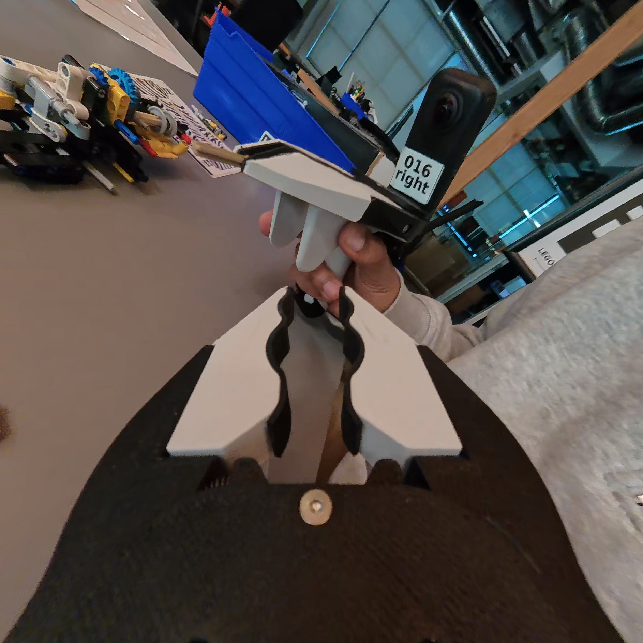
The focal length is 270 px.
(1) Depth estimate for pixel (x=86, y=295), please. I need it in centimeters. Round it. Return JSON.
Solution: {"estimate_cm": 14}
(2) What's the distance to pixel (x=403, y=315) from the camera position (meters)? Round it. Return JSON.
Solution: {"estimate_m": 0.25}
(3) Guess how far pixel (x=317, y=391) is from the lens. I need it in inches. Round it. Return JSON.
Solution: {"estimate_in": 9}
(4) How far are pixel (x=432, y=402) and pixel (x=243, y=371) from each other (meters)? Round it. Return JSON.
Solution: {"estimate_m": 0.06}
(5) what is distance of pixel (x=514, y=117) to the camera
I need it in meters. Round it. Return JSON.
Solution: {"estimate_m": 2.17}
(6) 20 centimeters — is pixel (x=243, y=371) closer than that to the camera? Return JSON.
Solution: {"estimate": true}
